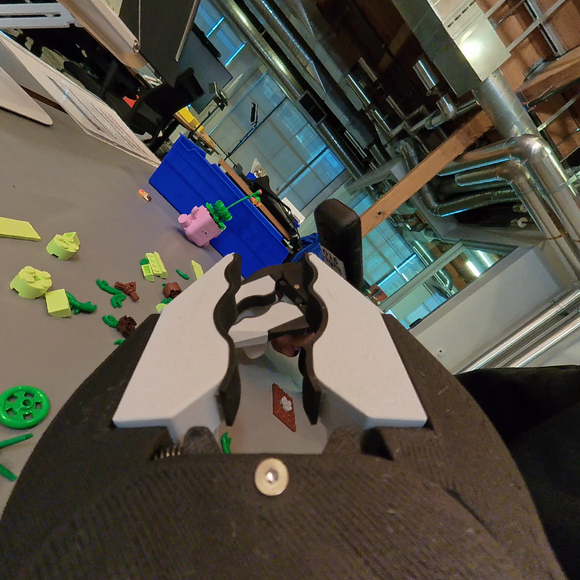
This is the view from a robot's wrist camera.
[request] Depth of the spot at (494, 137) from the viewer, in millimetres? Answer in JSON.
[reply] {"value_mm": 3048}
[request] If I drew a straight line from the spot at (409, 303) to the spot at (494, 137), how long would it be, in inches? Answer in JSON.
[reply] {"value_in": 97.5}
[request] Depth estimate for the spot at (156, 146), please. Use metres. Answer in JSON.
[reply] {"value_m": 2.723}
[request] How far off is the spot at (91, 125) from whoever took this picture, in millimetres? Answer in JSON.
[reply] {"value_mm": 455}
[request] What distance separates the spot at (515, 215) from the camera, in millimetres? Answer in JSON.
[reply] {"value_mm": 3375}
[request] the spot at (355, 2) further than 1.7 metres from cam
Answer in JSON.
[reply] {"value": true}
